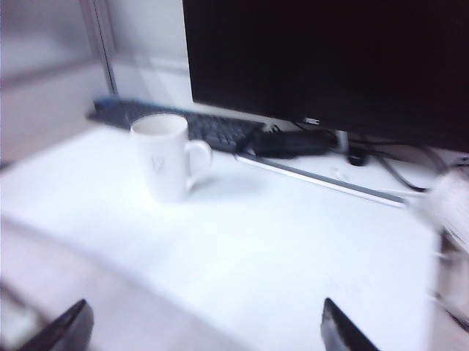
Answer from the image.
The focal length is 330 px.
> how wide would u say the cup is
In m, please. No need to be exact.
Around 0.10 m.
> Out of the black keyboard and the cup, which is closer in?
The cup.
